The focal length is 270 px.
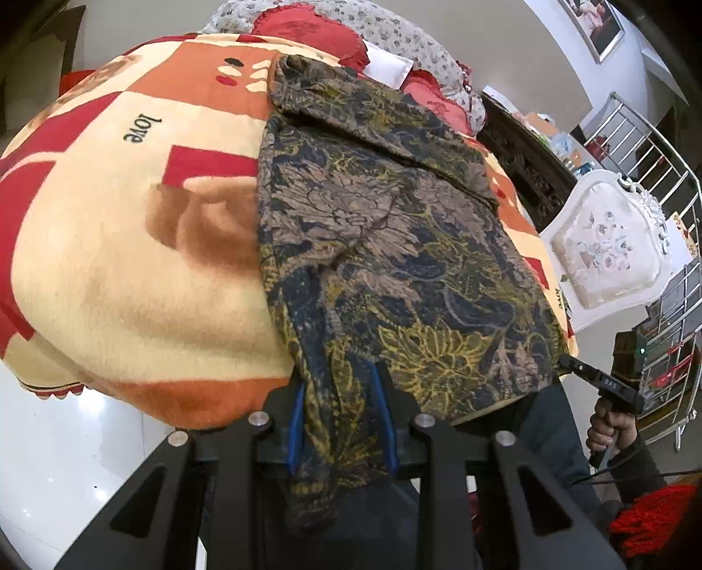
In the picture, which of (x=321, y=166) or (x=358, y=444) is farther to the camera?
(x=321, y=166)

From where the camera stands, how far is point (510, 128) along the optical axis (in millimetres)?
1032

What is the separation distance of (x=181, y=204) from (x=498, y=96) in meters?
1.834

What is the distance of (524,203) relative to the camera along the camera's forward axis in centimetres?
104.9

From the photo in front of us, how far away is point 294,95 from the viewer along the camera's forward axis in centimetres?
27.9

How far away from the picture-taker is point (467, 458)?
6.2cm

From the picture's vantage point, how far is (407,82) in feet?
2.658

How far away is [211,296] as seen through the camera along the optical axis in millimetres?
114

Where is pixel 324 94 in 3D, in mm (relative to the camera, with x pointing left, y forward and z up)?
(24, 320, 309)

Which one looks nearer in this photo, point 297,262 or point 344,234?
point 297,262

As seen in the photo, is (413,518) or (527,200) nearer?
(413,518)

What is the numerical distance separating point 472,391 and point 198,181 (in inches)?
9.12

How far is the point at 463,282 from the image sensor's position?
225mm

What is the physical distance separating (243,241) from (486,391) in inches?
7.53

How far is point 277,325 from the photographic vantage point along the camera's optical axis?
0.120 m

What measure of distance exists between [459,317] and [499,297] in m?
0.090

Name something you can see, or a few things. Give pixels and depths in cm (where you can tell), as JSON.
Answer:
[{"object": "dark floral garment", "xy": [386, 245], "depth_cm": 20.4}, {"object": "white padded chair", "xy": [610, 250]}, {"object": "floor", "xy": [66, 460]}]

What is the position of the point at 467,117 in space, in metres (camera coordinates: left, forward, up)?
(-0.594, 0.932, 0.844)
